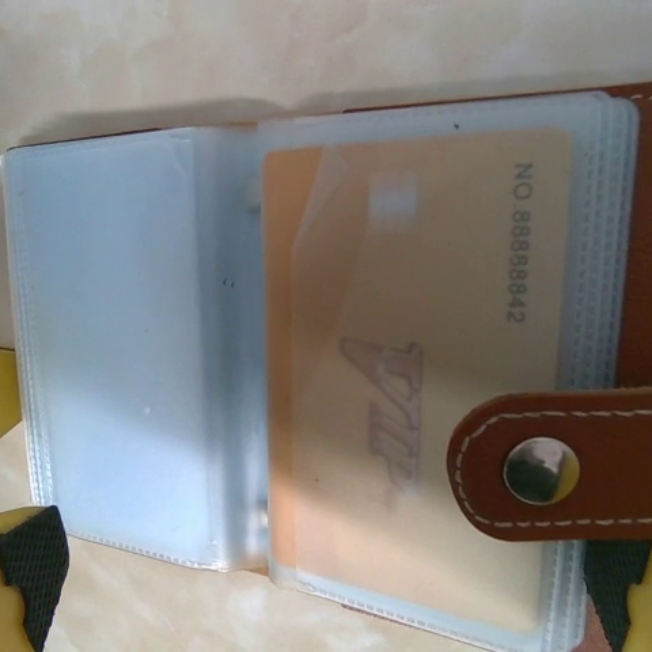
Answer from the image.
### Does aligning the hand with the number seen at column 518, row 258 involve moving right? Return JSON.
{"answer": true}

